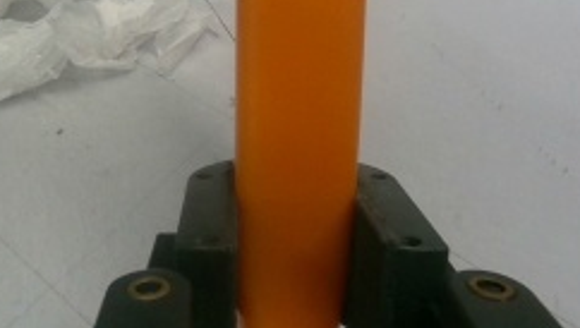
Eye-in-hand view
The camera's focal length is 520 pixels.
**Checking: how far is the spot at (307,178) from my camera right now?**
3.5 inches

**Which one is closer to the lens, the spot at (25,319) or the spot at (312,293), in this image?**
The spot at (312,293)

**What's the z-distance of the spot at (523,101) from the camera?**
8.7 inches

**Camera-wise, the spot at (286,209) or the spot at (468,116), which is closer?**
The spot at (286,209)

**Depth estimate for the orange brush handle located at (298,70), please.**
3.4 inches

**How far from the camera would you say the spot at (331,295) is?**
3.7 inches

**Measure how far the orange brush handle located at (298,70) and the spot at (312,293) are from each other.**
1.5 inches

